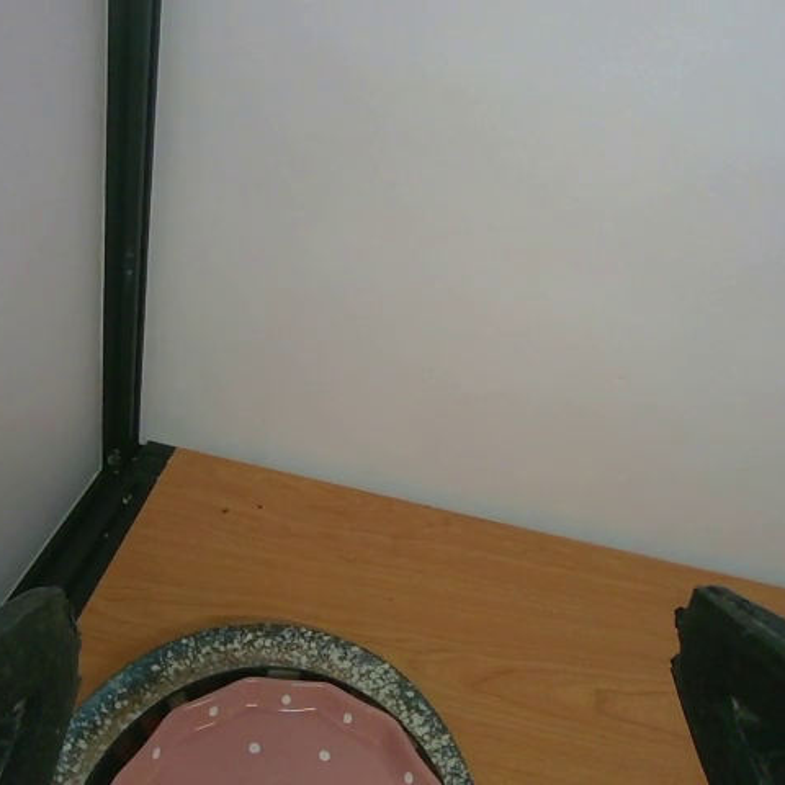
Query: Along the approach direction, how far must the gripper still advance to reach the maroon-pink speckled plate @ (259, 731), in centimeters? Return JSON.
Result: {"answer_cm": 20.2}
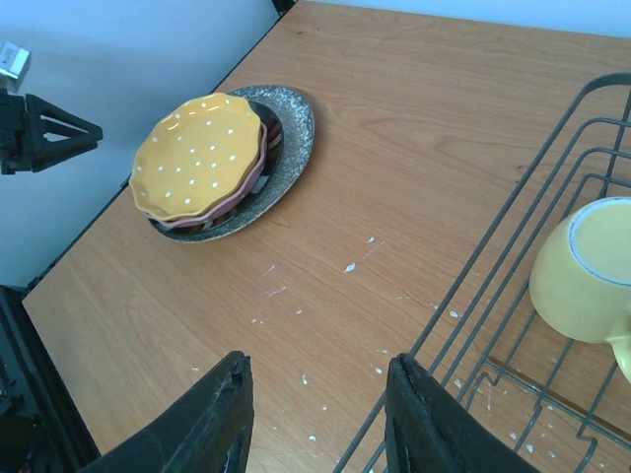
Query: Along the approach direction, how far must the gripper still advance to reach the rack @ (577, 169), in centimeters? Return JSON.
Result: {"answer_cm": 29.0}
